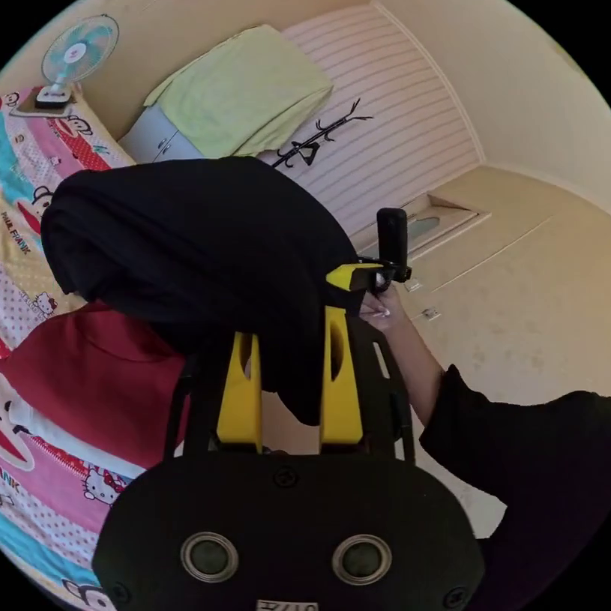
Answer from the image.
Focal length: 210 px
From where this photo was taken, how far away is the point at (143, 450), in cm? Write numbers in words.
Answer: Twenty-five centimetres.
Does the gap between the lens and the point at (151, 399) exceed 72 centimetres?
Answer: Nope.
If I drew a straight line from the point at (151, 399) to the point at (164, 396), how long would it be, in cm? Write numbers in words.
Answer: Three centimetres.
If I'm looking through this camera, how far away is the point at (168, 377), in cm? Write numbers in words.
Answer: Thirty-four centimetres.
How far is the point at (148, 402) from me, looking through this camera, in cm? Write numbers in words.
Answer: Twenty-nine centimetres.
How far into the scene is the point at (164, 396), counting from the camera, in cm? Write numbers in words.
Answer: Thirty-two centimetres.
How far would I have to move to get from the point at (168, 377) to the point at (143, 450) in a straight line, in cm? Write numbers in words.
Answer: Fifteen centimetres.
